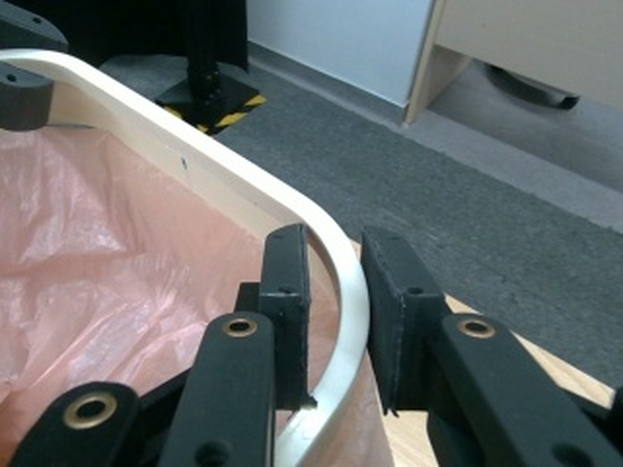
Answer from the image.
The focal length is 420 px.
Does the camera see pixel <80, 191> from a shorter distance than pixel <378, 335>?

No.

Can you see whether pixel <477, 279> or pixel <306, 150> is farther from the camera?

Pixel <306, 150>.

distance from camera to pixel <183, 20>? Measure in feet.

4.7 ft.

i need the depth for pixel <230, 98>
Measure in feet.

5.5 ft.

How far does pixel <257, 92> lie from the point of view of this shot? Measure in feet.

5.7 ft.

